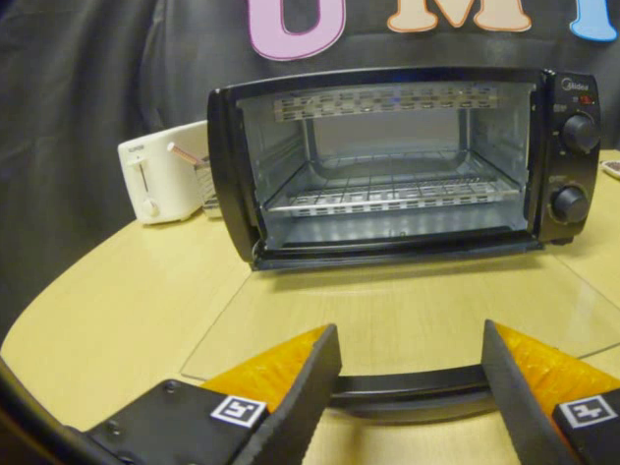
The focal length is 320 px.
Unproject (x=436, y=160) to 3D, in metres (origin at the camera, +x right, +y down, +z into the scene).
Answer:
(0.183, -0.122, 0.435)

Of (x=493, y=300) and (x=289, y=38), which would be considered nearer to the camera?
(x=493, y=300)

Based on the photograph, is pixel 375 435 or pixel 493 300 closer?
pixel 375 435

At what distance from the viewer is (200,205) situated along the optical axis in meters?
0.545

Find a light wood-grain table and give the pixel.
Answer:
(111,330)

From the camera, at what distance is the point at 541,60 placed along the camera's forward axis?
19.37 inches

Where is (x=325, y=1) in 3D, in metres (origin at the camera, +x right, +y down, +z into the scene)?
(-0.022, -0.584, 0.553)

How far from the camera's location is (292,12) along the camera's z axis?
0.590 meters

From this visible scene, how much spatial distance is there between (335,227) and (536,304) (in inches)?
8.25

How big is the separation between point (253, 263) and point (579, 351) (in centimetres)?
28.5

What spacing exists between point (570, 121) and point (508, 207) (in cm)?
11.6

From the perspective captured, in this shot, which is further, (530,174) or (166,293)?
(166,293)

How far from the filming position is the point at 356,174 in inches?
17.45

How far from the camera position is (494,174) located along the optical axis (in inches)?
12.22

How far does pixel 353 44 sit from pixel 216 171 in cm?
54.8

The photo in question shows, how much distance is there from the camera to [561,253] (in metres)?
0.252

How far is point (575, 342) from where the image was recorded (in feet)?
0.518

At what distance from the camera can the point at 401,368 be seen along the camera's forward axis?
0.197 meters
